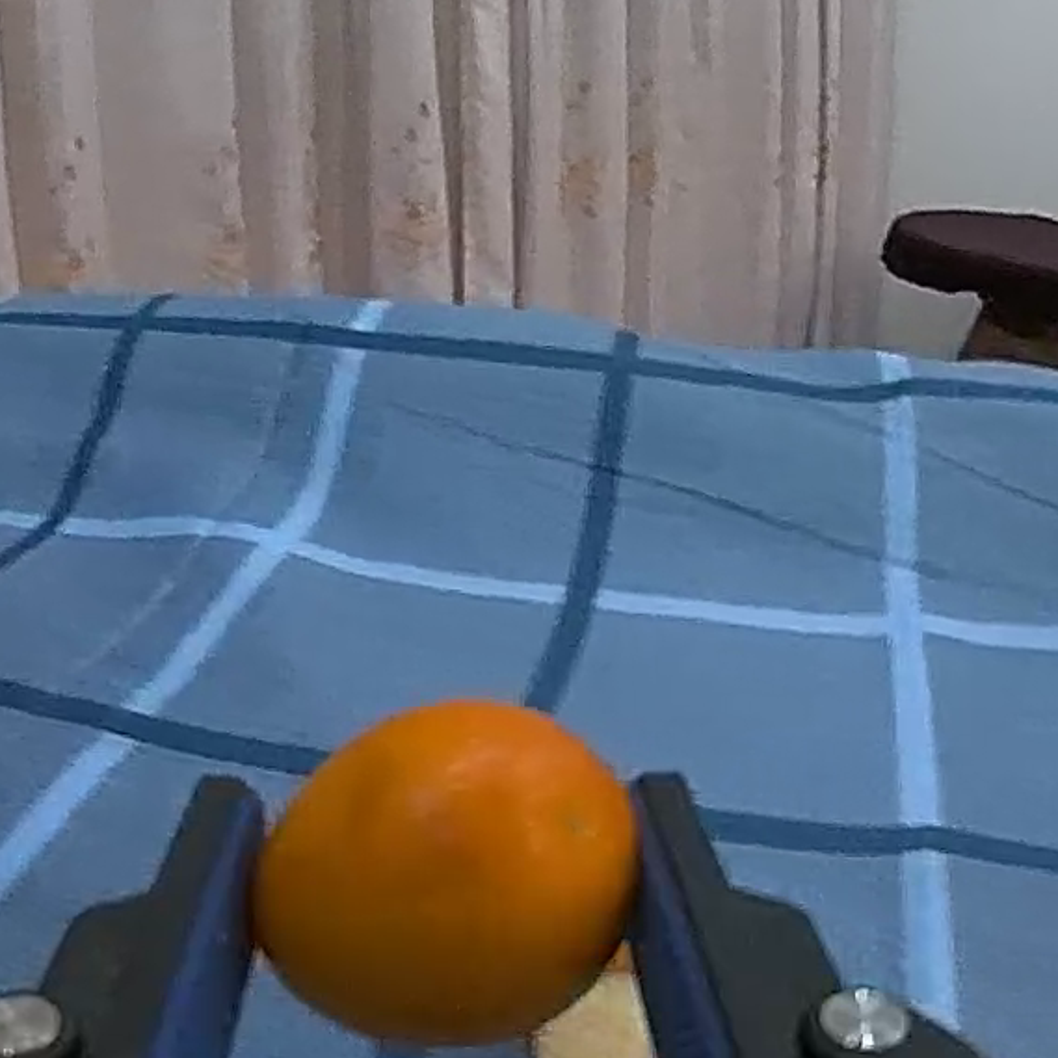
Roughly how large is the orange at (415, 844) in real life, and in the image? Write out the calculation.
Actual size: about 3.3 cm
Edges: (328, 757), (571, 1000)
Size in pixels = sqrt((571 - 328)^2 + (1000 - 757)^2) = 344 px
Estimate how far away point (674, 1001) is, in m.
0.09
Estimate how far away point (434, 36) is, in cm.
140.7
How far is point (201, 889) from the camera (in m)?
0.10
